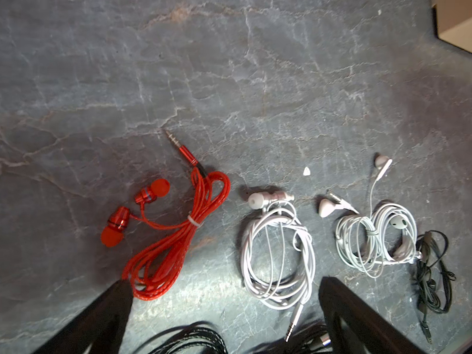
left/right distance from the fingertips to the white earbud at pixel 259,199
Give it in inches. right: 1.0 inches
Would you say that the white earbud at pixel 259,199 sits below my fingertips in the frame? no
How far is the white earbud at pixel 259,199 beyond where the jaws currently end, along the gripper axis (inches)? ~2.8 inches
